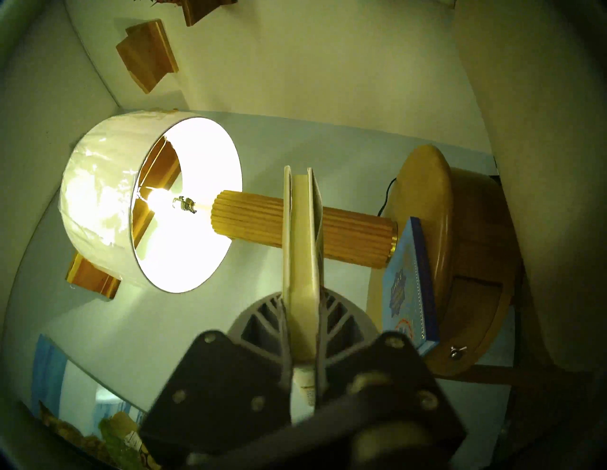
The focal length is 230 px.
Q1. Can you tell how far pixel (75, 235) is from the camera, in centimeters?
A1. That's 42.6 cm.

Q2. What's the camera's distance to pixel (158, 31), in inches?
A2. Estimated at 35.0 in.

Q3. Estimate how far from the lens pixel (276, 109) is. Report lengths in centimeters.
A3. Somewhere near 124.0 cm.

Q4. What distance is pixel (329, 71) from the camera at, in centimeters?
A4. Estimated at 97.9 cm.

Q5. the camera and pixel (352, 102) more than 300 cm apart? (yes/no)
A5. no

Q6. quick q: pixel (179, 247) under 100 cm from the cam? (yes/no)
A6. yes

